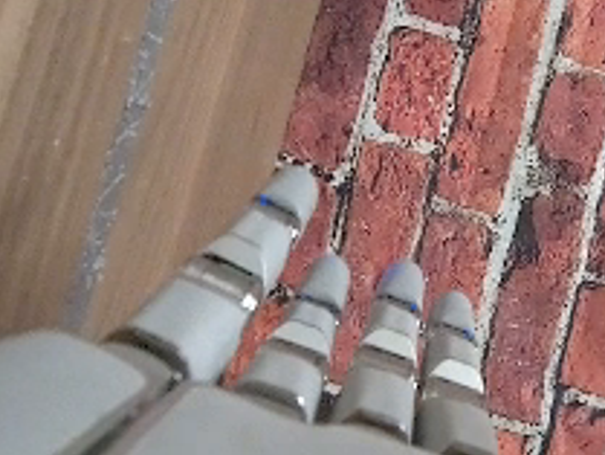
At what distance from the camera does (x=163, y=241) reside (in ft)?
1.16

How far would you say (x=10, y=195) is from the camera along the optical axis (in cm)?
22.8

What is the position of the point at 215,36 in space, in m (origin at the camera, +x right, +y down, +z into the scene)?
(-0.039, -0.088, 0.354)

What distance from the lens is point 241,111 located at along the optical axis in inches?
16.64

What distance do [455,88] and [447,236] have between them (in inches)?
4.55

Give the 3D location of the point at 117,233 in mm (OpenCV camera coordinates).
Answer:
(-73, 3, 300)

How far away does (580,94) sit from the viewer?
0.52 m

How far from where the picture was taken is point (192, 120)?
35.4 centimetres

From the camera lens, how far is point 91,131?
0.26 metres

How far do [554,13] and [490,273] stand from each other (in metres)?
0.21

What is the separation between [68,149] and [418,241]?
0.33 metres

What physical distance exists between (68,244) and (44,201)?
2.6 cm

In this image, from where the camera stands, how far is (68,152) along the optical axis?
252 millimetres

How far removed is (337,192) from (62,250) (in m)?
0.30

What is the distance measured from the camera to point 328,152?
542 mm

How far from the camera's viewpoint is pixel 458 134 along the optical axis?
53.4cm

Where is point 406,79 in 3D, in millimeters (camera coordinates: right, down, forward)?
(90, -113, 542)

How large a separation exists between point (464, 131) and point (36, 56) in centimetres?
37.8
